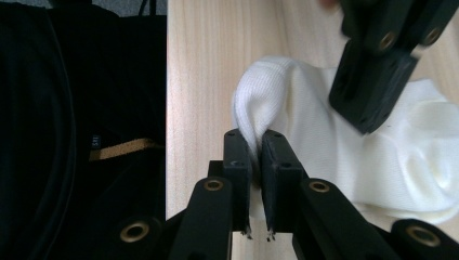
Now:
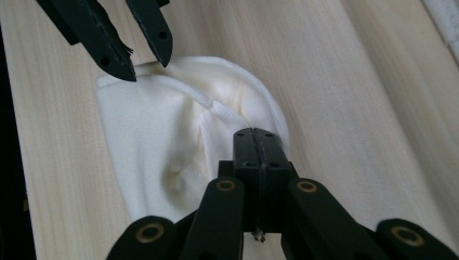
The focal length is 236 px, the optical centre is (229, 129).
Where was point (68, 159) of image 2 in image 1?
[211, 124]
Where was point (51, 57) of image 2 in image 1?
[209, 33]
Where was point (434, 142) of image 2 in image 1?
out of view
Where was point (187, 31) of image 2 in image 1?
[334, 50]
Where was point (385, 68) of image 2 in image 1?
out of view
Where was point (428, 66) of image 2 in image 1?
out of view
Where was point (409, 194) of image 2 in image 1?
out of view
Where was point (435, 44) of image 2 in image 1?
out of view
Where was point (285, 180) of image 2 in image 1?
on the gripper
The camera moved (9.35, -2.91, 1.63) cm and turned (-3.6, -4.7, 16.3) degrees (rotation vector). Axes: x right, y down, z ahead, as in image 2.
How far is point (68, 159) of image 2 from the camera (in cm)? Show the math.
Match in image 1: (211, 124)
Lens distortion: small
Corrected for the turn = (211, 124) rotated by (3.6, 4.7, -16.3) degrees = (227, 112)
Parallax in x = 227 - 68 = 159 px
Pixels from centre = 227 - 229 = -2 px
Depth = (focal length * move right - pixels from centre * move ahead) / parallax = (236 * 9.35 - (-2) * 1.63) / 159 = (2206.6 - (-3.26)) / 159 = 2209.86 / 159 = 13.9 cm
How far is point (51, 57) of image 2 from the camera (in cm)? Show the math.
Match in image 1: (209, 33)
Lens distortion: small
Corrected for the turn = (209, 33) rotated by (3.6, 4.7, -16.3) degrees = (199, 23)
Parallax in x = 199 - 51 = 148 px
Pixels from centre = 199 - 229 = -30 px
Depth = (focal length * move right - pixels from centre * move ahead) / parallax = (236 * 9.35 - (-30) * 1.63) / 148 = (2206.6 - (-48.9)) / 148 = 2255.5 / 148 = 15.2 cm
